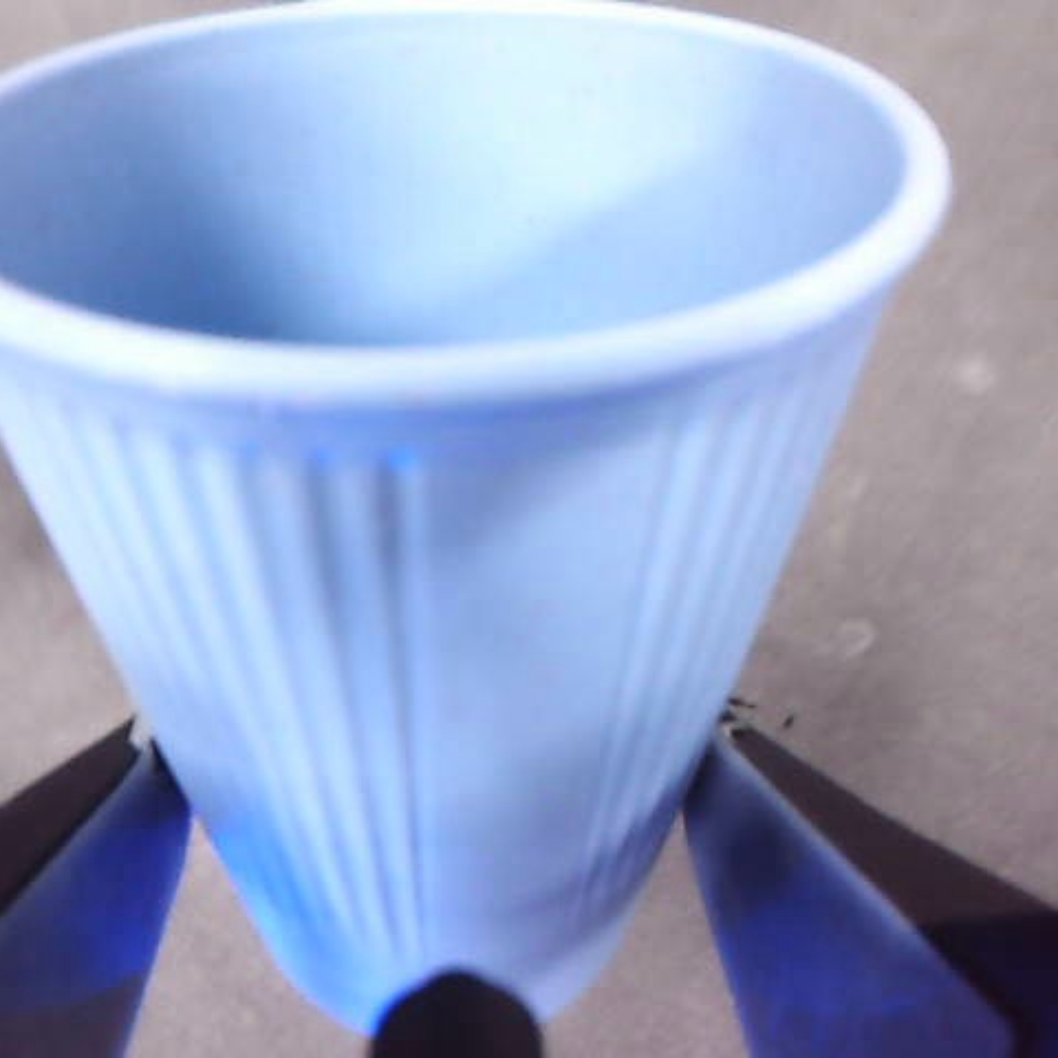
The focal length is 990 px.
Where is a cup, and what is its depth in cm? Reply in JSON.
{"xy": [424, 508], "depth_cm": 5.9}
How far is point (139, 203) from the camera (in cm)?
10.2
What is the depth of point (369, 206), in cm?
11.7
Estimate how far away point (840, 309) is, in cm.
6.0
